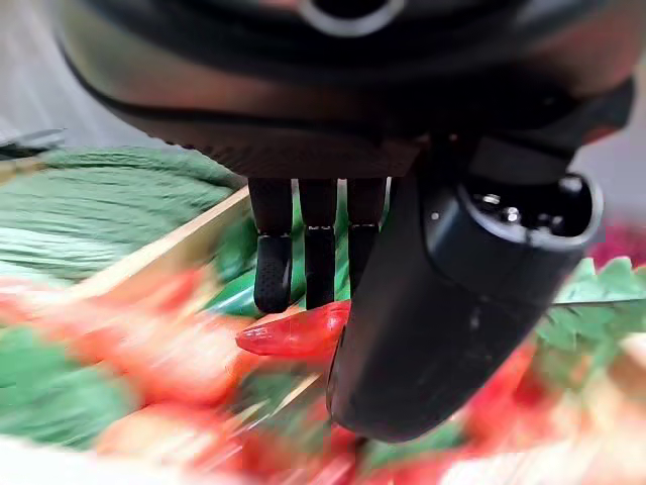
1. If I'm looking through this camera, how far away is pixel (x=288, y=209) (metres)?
0.145 m
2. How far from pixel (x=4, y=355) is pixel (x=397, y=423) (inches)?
6.9 in
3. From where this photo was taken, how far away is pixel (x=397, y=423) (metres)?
0.083 m
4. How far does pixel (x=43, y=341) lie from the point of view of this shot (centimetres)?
14.7 cm
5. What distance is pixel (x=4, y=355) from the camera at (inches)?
5.4 in
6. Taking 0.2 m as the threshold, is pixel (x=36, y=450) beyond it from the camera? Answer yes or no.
no
